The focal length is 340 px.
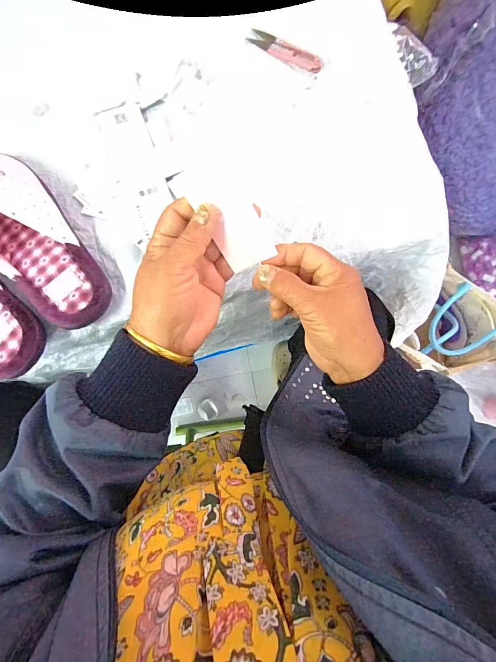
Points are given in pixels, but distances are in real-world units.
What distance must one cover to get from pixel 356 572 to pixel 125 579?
0.132 m

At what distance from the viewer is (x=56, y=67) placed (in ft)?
1.418

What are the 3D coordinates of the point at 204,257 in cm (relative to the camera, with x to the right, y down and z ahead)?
(-3.9, -6.6, 30.3)

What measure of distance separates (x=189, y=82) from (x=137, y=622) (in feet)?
1.688

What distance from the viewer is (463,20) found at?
25.55 inches

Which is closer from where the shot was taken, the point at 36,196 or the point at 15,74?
the point at 36,196

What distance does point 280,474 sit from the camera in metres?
0.241

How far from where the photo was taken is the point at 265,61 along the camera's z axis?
16.66 inches

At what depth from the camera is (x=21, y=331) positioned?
342 millimetres

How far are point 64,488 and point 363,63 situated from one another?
539 mm

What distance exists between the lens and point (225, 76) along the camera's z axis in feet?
1.375

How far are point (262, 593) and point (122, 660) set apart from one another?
69mm

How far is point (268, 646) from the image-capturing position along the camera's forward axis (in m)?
0.144

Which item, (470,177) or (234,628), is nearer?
(234,628)

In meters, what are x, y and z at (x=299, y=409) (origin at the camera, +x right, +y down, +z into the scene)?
(0.057, 0.088, 0.375)

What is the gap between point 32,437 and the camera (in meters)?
0.259

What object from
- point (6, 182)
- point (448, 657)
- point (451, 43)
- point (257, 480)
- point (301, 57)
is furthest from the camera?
point (451, 43)

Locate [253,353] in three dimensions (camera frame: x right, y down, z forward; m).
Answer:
(0.015, 0.058, 0.883)

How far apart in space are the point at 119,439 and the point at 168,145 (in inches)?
13.06

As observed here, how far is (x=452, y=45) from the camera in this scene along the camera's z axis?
674 mm

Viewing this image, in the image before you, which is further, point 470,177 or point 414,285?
point 470,177

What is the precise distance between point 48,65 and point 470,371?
3.420 feet

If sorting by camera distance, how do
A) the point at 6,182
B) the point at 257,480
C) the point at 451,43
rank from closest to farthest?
the point at 257,480 → the point at 6,182 → the point at 451,43
